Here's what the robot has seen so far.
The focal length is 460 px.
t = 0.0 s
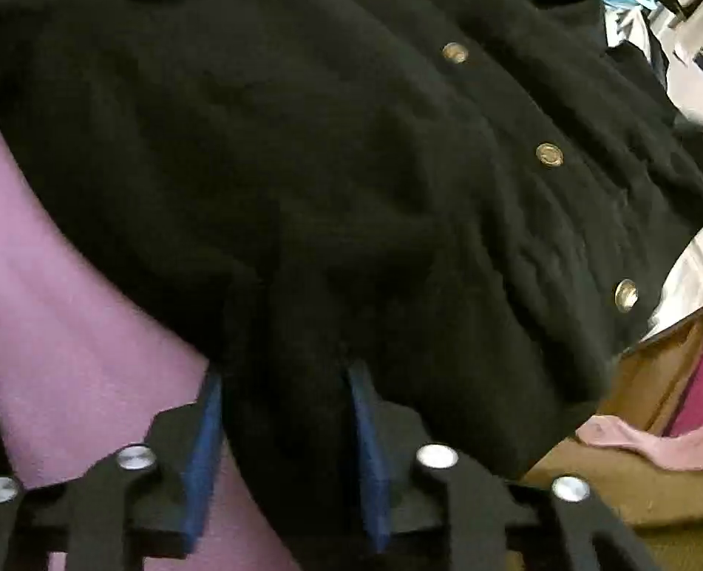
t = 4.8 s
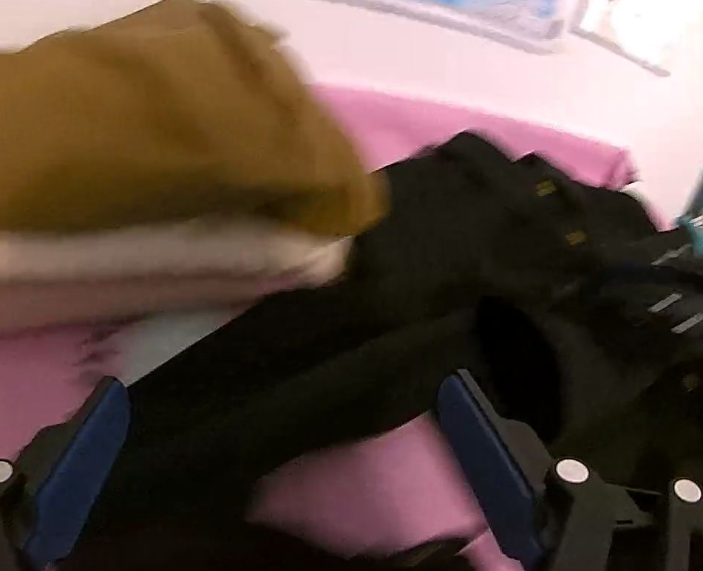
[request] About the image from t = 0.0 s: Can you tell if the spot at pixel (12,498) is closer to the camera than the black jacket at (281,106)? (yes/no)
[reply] Yes.
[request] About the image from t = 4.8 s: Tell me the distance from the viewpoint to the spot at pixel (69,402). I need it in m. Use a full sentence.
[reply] The estimated depth of the spot at pixel (69,402) from the camera is 0.203 meters.
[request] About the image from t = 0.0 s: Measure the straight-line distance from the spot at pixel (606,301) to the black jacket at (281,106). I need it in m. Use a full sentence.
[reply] The straight-line distance between the spot at pixel (606,301) and the black jacket at (281,106) is 0.169 meters.
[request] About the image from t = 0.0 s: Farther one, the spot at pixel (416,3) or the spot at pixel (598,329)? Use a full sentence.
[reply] Of the spot at pixel (416,3) and the spot at pixel (598,329), the one sitting further away is the spot at pixel (416,3).
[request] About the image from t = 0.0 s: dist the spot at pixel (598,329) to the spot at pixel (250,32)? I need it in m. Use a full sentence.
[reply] The distance of the spot at pixel (598,329) from the spot at pixel (250,32) is about 0.207 meters.
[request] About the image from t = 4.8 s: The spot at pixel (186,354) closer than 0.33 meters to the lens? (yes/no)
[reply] Yes.
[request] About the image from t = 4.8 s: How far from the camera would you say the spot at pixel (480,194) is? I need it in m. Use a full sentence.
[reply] The camera sees the spot at pixel (480,194) at a depth of 0.395 meters.
